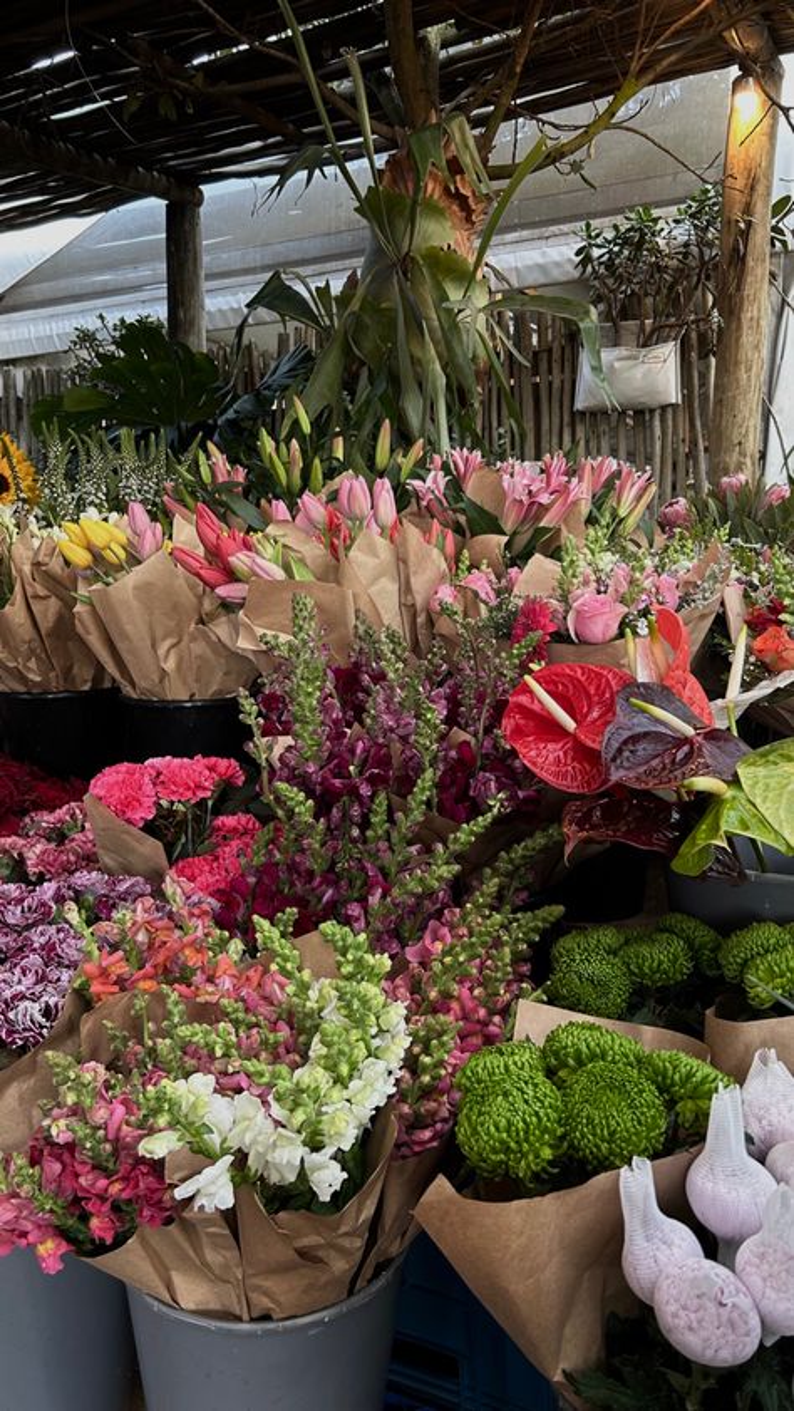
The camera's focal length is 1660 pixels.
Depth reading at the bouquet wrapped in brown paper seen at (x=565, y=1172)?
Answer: Depth: 1.82 metres.
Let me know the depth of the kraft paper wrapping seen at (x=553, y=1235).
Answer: 1.73 metres, roughly.
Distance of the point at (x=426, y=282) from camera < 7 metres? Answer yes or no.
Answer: yes
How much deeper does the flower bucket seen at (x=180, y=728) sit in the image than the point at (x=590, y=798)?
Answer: Approximately 0.58 metres.
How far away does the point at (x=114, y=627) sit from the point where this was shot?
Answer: Somewhere near 2.54 metres.
